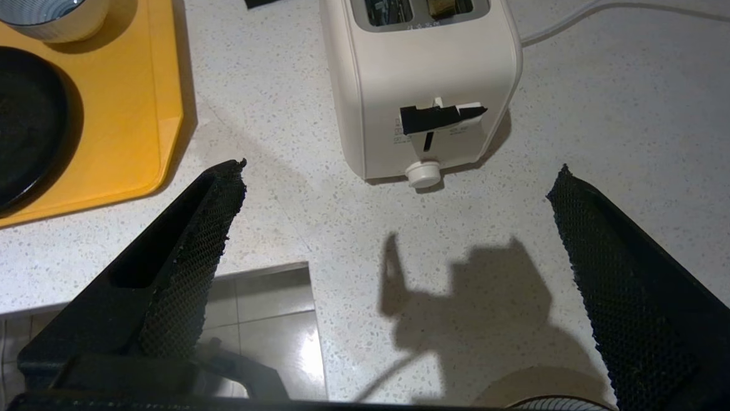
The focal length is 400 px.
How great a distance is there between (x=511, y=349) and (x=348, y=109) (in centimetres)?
26.4

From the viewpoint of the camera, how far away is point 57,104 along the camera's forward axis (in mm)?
419

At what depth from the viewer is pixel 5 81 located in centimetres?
43.1

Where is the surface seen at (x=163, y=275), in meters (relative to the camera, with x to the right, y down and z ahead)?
(-0.041, 0.014, 0.081)

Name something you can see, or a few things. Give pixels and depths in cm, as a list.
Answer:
- round knob (423, 174): 35.6 cm

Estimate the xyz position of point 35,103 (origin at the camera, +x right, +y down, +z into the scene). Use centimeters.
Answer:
(-35.7, -11.1, 42.4)

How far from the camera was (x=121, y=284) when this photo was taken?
8.0 centimetres

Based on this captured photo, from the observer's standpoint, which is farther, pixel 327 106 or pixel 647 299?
pixel 327 106

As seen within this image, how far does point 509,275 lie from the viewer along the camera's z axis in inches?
15.35

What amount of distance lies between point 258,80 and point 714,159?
1.634 ft

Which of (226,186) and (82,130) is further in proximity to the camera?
(82,130)

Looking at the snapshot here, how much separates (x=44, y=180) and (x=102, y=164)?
0.184 feet

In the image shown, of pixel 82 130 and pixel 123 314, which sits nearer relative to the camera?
pixel 123 314

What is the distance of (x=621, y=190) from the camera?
0.41 m

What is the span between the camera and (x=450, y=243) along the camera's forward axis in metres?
0.40

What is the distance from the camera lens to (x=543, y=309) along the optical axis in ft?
1.25

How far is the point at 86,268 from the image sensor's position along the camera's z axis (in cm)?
38.6

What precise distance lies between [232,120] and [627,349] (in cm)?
41.9
